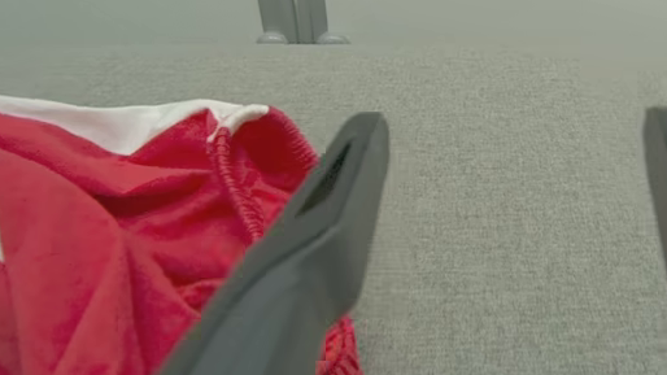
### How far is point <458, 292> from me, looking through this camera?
25.4 cm

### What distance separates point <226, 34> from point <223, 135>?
54.7 cm

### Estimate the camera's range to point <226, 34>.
77.4 cm

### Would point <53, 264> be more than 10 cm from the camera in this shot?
Yes

